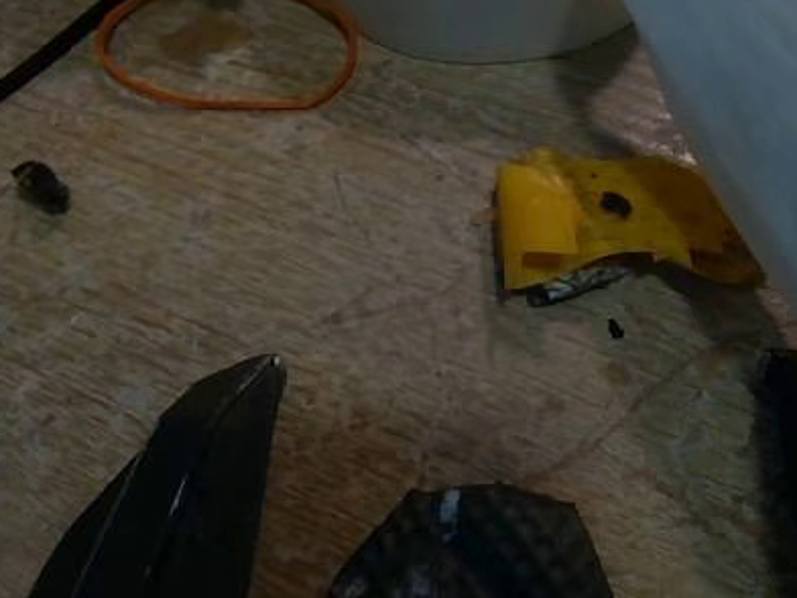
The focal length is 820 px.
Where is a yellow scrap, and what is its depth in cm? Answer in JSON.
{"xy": [594, 220], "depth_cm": 12.0}
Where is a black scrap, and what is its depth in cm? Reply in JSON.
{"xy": [476, 570], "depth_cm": 9.1}
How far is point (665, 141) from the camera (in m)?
0.137
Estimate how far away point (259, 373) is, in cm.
10.0
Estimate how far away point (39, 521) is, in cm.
10.6
